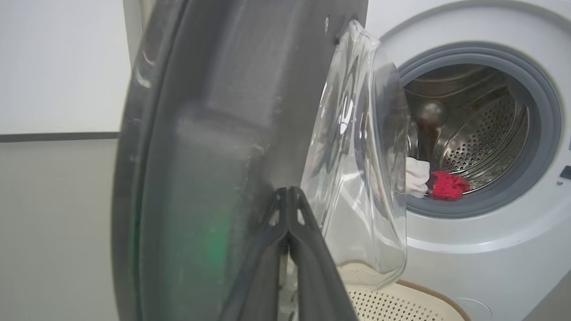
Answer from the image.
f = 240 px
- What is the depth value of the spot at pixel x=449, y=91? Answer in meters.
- ~0.701 meters.
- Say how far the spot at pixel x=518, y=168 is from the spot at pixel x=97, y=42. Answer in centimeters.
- ~184.9 centimeters.
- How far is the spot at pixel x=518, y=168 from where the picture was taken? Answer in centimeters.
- ~43.4 centimeters.
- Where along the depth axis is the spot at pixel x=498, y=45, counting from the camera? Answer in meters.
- ~0.383 meters.
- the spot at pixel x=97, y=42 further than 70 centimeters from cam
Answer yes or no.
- Yes.
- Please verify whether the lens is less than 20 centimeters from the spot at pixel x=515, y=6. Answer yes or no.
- No.
